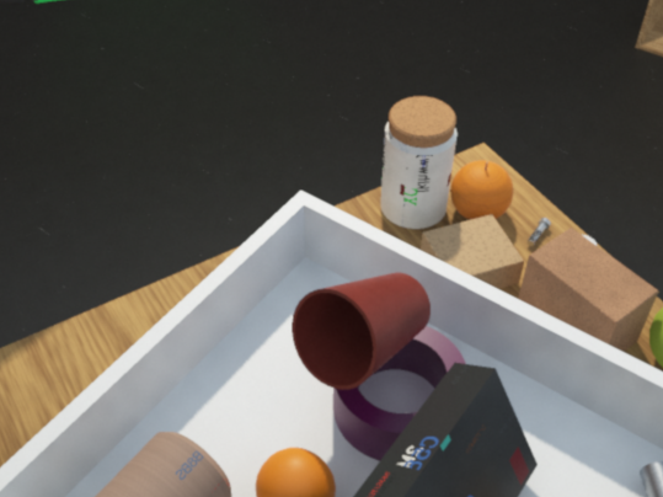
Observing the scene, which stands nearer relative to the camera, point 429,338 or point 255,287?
point 429,338

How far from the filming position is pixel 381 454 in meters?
0.71

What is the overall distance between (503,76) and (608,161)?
403 millimetres

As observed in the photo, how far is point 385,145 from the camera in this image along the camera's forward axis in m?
0.85

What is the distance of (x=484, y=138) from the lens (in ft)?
7.17

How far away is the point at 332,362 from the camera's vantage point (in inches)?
27.17

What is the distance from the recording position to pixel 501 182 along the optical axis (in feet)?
2.85

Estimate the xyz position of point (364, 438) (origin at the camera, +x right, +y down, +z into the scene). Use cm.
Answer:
(2.7, 15.2, 70.1)

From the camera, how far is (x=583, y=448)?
0.72 meters

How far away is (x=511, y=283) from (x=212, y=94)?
1.60m

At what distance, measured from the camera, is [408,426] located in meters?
0.63

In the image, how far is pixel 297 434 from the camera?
731mm

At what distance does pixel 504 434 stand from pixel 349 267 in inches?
9.51

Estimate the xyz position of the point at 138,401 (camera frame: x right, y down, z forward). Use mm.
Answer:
(-159, 126, 722)

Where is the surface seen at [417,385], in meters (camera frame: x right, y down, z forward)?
(0.075, 0.120, 0.765)

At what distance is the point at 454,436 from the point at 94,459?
0.964ft

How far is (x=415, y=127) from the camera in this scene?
2.681 feet

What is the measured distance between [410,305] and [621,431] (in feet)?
0.71

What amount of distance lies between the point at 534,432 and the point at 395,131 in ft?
0.98
